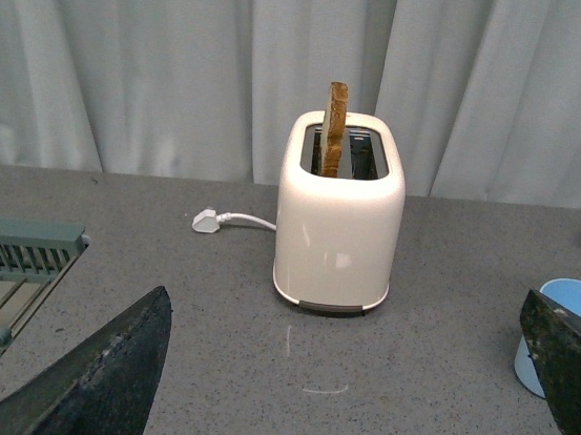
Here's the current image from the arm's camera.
> how far apart the spot at (x=411, y=320) and the spot at (x=216, y=407)
A) 48mm B) 106mm C) 232mm
C
> Work out how far the spot at (x=477, y=12) is from the camera's viewpoint.
A) 827mm B) 560mm
B
> What's the camera's distance to the spot at (x=552, y=119)?
A) 1206mm B) 622mm
B
> Now find how far the spot at (x=552, y=119) is from the spot at (x=66, y=287).
A) 270mm B) 166mm C) 714mm D) 439mm
C
> Work out which of the spot at (x=525, y=323) and the spot at (x=66, y=287) is closer to the camera.
A) the spot at (x=66, y=287) B) the spot at (x=525, y=323)
B
> Would you say the spot at (x=344, y=326) is behind the spot at (x=216, y=407), depth-wise, from the camera's view?
A) Yes B) No
A
> Guess how far the spot at (x=411, y=320) is from the lens.
A) 663mm B) 472mm
B
> Can you measure the spot at (x=525, y=323) to the spot at (x=477, y=12)?
A) 321mm B) 175mm C) 588mm
C
